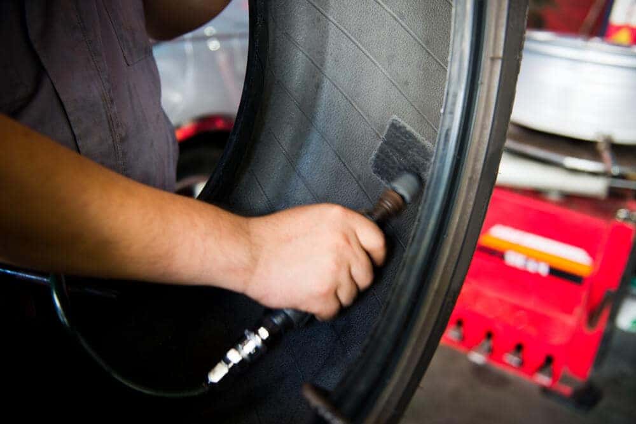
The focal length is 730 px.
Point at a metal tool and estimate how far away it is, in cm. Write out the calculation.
Position in the image: (301, 318)
Edge pixels: (215, 382), (417, 176)
Apparent size = √((417 - 215)² + (382 - 176)²) = 289 px
Real size ≈ 22.0 cm
Depth = focal length × real size / apparent size = 730 × 22.0 / 289 = 55.6 cm
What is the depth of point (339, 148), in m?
0.64
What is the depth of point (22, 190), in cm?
44.8
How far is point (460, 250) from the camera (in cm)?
50.1
